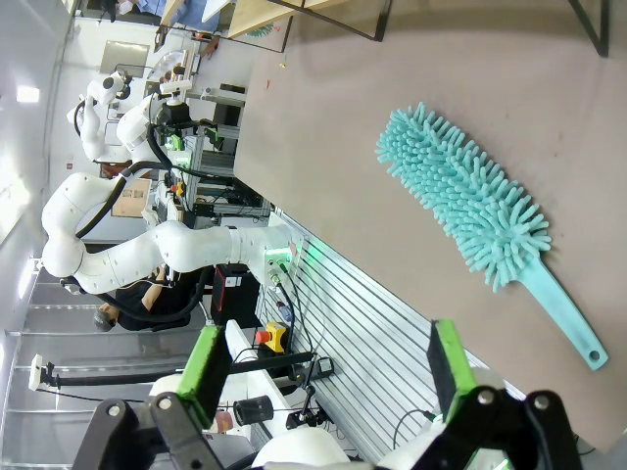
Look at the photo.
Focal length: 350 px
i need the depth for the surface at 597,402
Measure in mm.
262 millimetres, roughly.

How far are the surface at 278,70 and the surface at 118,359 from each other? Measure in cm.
395.5 centimetres or so.

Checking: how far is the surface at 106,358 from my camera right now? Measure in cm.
Looks like 350.6 centimetres.

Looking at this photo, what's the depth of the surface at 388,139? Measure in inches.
Close to 19.6 inches.

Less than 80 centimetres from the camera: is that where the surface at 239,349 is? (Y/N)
N

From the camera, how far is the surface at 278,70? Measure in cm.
Somewhere near 88.6 centimetres.

